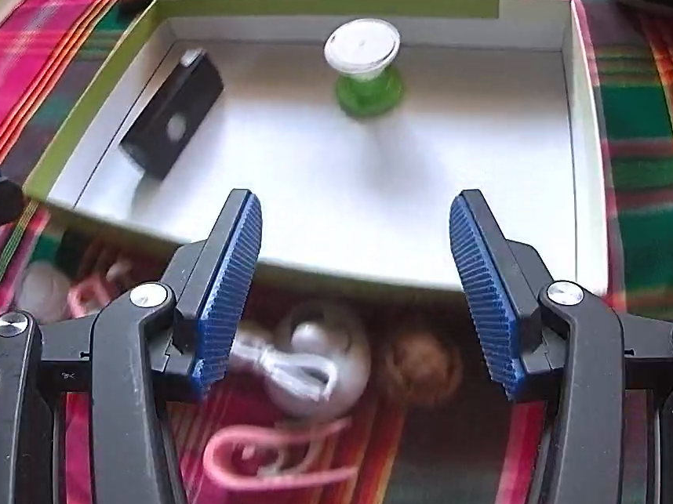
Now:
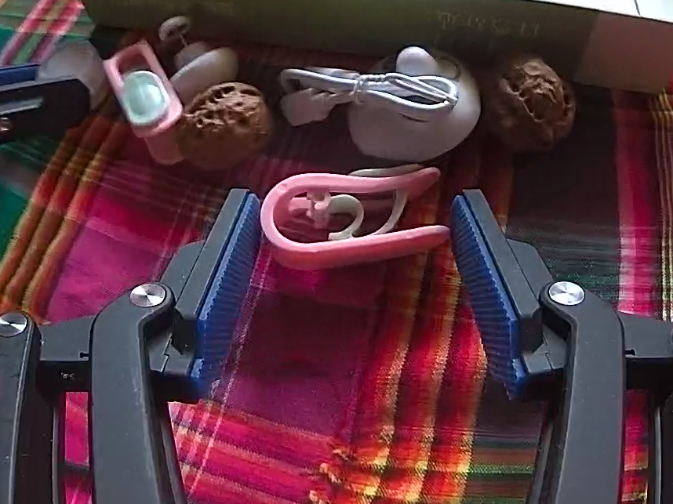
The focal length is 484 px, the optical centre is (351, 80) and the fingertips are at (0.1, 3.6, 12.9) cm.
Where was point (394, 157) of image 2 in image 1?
[304, 413]
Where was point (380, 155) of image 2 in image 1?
[292, 412]
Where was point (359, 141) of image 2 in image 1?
[273, 398]
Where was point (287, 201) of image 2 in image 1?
[220, 448]
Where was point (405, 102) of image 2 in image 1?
[293, 385]
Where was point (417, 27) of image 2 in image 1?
[323, 288]
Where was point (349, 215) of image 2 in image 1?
[274, 453]
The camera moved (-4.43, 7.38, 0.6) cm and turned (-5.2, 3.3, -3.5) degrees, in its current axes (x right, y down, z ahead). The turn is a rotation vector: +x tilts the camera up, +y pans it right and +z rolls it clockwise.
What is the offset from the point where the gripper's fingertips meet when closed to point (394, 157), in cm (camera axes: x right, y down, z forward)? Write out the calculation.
In image 1: (304, 413)
Lens distortion: too large to triangulate
Depth by eye: about 13.5 cm
Right of the camera = (x - centre x) * depth / focal length = (394 - 351) * 13.5 / 484 = 1.2 cm
Down from the camera = (y - centre y) * depth / focal length = (157 - 80) * 13.5 / 484 = 2.1 cm
Offset = (right, down, depth) - fingertips = (1.2, 2.1, 13.5) - (0.1, 3.6, 12.9) = (1.1, -1.5, 0.6) cm
Is that point where the fingertips would close? maybe
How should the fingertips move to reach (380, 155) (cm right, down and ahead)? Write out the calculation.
In image 1: (292, 412)
Lens distortion: too large to triangulate
Depth by eye: about 13.7 cm
Right of the camera = (x - centre x) * depth / focal length = (380 - 351) * 13.7 / 484 = 0.8 cm
Down from the camera = (y - centre y) * depth / focal length = (155 - 80) * 13.7 / 484 = 2.1 cm
Offset = (right, down, depth) - fingertips = (0.8, 2.1, 13.7) - (0.1, 3.6, 12.9) = (0.7, -1.5, 0.8) cm
Is that point where the fingertips would close? maybe
